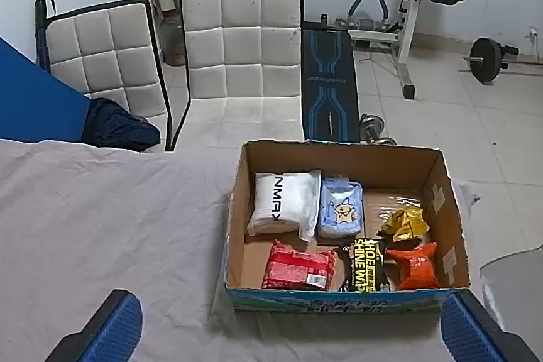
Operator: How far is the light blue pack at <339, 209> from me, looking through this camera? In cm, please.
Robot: It's about 63 centimetres away.
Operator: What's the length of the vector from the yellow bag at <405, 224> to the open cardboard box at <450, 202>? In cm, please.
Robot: Just about 8 centimetres.
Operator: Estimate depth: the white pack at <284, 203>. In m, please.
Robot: The camera is 0.60 metres from the white pack at <284, 203>.
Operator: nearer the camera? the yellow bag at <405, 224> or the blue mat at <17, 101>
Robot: The yellow bag, it seems.
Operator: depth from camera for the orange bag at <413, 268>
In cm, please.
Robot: Around 54 centimetres.
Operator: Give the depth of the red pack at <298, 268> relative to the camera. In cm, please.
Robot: 56 centimetres or so.
